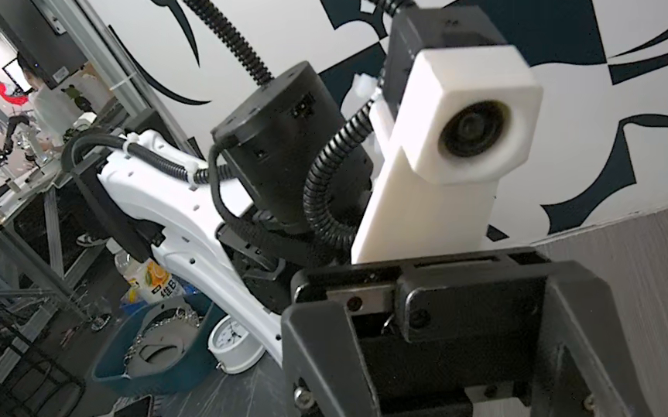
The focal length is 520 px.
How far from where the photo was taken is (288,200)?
24.7 centimetres

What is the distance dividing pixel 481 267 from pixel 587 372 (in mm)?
48

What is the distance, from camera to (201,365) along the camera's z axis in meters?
0.790

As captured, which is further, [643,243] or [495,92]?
[643,243]

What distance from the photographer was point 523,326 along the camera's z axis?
19.1 centimetres

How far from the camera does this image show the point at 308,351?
0.158 m

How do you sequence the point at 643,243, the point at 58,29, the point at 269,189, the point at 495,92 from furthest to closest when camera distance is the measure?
the point at 58,29 → the point at 643,243 → the point at 269,189 → the point at 495,92

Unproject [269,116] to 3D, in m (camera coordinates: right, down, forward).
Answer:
(-0.029, -0.037, 0.230)

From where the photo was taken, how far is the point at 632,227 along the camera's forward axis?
23.94 inches

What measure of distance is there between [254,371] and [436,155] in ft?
2.171

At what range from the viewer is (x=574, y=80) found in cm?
62.1

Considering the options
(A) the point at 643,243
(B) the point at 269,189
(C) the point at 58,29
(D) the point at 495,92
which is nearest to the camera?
(D) the point at 495,92

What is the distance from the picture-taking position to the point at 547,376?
7.42 inches

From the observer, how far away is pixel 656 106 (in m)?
0.617

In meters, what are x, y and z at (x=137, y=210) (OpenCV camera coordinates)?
(-0.183, 0.003, 0.479)

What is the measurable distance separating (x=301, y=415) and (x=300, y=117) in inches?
4.76

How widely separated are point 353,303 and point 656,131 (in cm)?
59.3

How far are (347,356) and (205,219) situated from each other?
258 mm

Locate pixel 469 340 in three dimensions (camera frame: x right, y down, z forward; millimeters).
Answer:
(51, 48, 197)

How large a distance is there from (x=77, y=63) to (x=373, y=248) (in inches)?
26.65

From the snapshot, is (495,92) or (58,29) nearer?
(495,92)

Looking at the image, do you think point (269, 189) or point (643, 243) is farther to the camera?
point (643, 243)

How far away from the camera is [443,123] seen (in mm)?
148
